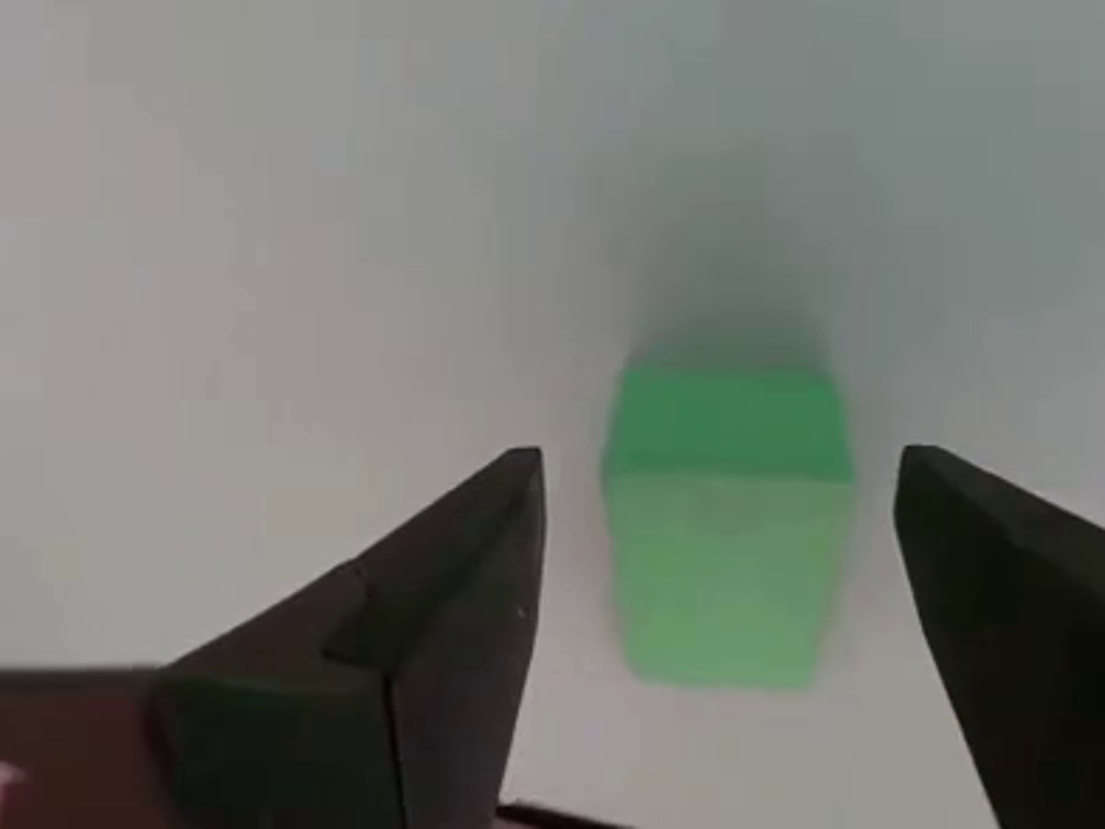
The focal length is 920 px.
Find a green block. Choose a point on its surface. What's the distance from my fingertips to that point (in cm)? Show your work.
Where the fingertips would meet: pixel (722, 485), depth ≈ 10.9 cm
Green block: pixel (720, 523), depth ≈ 12.1 cm
Ahead = object depth - fingertip depth = 12.1 - 10.9 = 1.2 cm
Right of the fingertips ≈ 0.1 cm
Down from the fingertips ≈ 0.7 cm
Total distance = sqrt(ahead^2 + right^2 + down^2) = sqrt(1.2^2 + 0.1^2 + 0.7^2) = 1.4 cm
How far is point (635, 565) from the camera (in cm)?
12.6
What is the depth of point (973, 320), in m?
0.127
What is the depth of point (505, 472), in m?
0.098
